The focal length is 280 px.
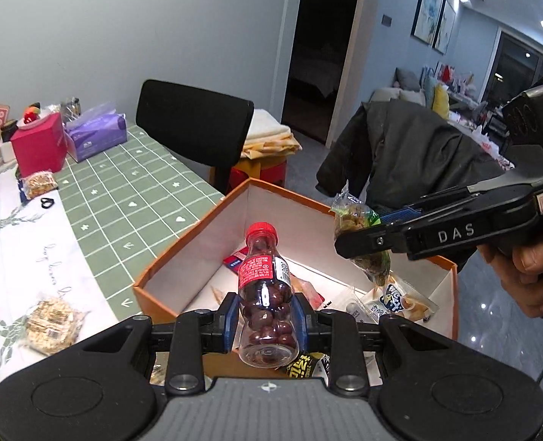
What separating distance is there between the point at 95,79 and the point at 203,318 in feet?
3.168

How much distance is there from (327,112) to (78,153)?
299.2 cm

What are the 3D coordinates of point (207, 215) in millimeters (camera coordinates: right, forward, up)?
(-70, 307, 5)

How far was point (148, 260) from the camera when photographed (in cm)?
38.8

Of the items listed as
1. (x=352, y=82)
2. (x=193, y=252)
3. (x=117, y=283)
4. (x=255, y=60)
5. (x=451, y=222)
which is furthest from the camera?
(x=352, y=82)

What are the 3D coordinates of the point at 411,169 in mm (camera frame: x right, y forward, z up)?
(328, 599, 123)

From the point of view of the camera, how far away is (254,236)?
18.5 centimetres

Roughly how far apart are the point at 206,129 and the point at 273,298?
61.2cm

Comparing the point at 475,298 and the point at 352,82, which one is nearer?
the point at 475,298

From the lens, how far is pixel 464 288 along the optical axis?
4.687 feet

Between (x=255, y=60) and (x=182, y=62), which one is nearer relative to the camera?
(x=182, y=62)

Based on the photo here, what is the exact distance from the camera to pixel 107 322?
301 mm

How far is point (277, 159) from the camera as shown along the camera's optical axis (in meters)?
1.076

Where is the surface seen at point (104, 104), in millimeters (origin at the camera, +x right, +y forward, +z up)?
(-419, 584, 300)

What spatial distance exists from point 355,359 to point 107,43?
1.025 m

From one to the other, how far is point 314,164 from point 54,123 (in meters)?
1.934

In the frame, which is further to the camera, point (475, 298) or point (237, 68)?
point (475, 298)

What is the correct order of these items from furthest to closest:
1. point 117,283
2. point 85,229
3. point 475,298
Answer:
point 475,298, point 85,229, point 117,283

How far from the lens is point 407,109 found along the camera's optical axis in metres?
0.655

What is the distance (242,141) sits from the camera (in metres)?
0.629

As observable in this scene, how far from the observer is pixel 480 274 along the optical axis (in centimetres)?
153.1

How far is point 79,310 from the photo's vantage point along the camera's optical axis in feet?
0.995

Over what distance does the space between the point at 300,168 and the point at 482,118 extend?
325.1 cm
